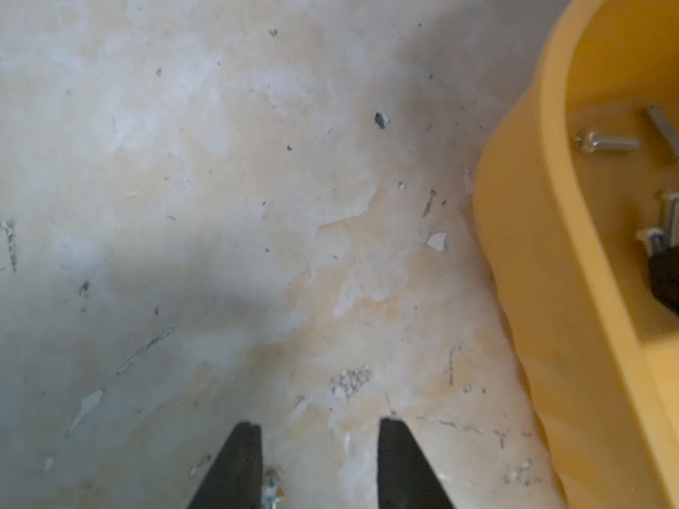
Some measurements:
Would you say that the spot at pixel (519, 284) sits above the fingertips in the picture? Yes.
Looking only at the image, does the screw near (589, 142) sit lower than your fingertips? No.
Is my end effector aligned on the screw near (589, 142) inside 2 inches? No
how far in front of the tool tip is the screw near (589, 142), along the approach 8.8 centimetres forward.
